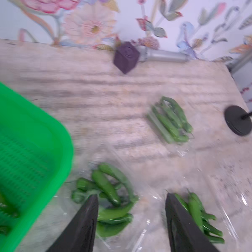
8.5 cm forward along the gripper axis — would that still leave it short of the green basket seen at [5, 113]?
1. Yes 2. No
1. Yes
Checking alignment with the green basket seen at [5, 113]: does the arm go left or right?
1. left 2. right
1. left
